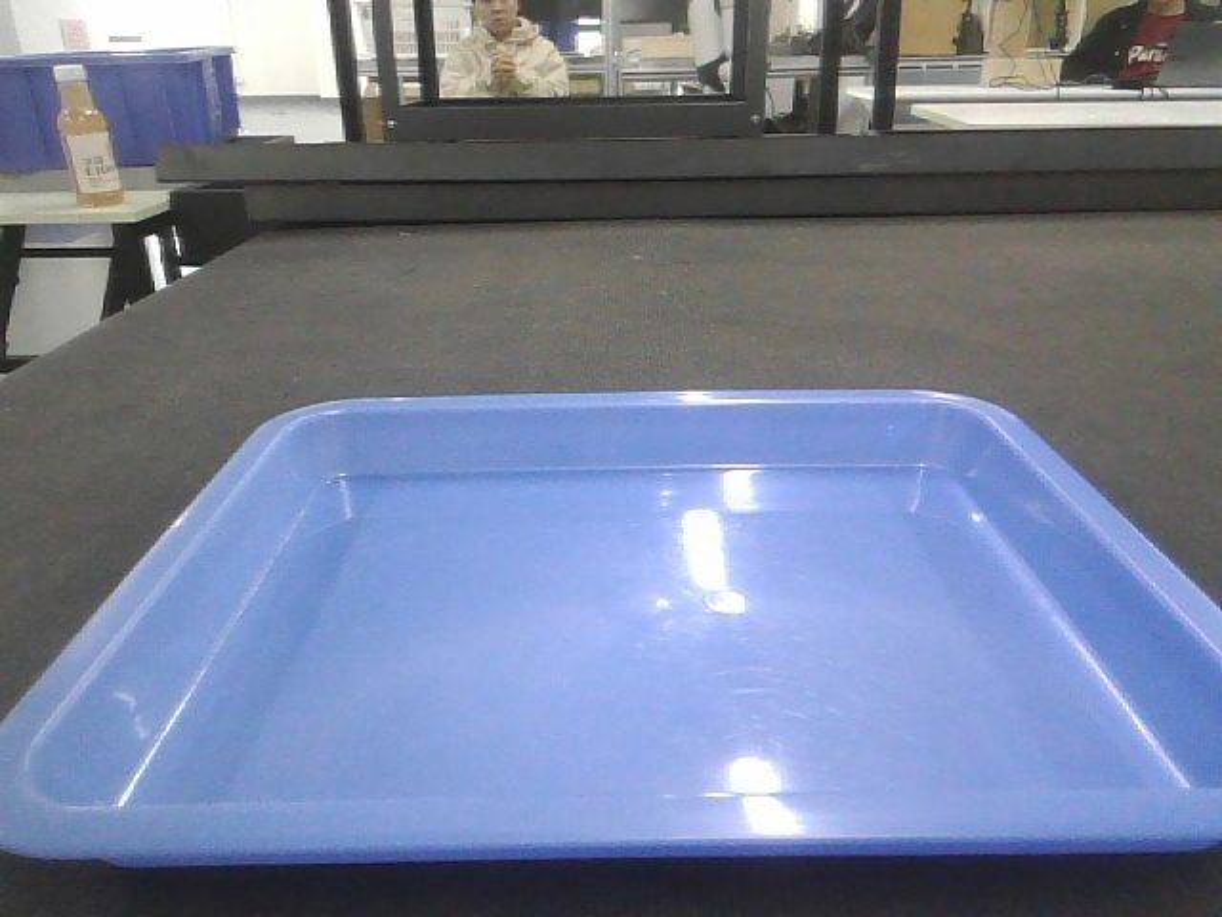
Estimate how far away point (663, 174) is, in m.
0.97
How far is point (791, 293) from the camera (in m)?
0.72
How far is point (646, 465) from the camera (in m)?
0.43
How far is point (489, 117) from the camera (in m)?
1.75
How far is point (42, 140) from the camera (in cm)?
154.2
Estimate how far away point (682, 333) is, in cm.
63.7
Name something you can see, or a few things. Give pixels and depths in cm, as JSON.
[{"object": "blue plastic tray", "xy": [873, 621], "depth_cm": 32.0}, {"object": "black metal frame", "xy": [743, 115], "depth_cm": 169.9}, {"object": "orange juice bottle", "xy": [96, 176], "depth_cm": 139.4}, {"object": "white desk", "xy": [955, 104], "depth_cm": 302.9}]
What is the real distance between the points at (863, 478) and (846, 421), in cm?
2.7
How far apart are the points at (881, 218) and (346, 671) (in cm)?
81.7
